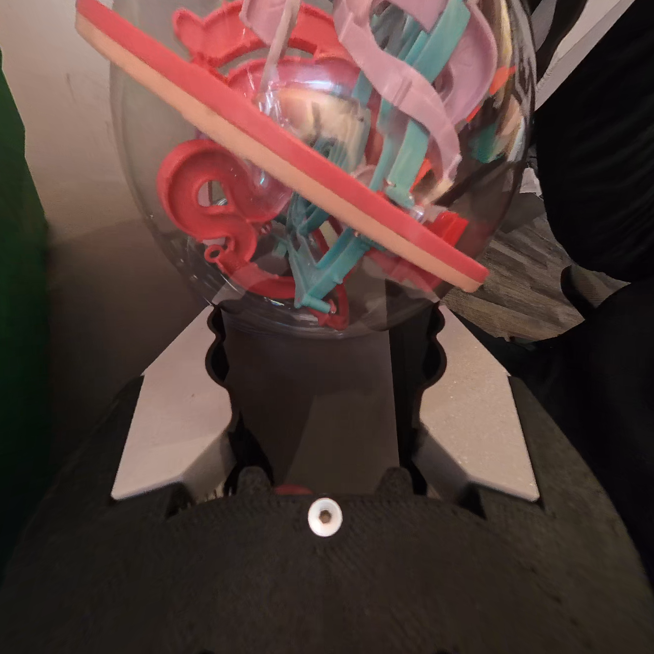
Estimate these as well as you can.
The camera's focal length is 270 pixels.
Judging by depth only, is the spot at (373, 168) nearer to the viewer than the spot at (610, 475)? Return a boolean.
True
How much distance separates the camera from the spot at (269, 377)? (in m) No need to be exact. Number only.
0.18
Work out how far the spot at (610, 475) is from the spot at (643, 441). (in m) No need to be exact. Number only.
0.03
Any idea how far the spot at (269, 377) is from the spot at (204, 430)? (in m) No need to be exact. Number only.
0.11
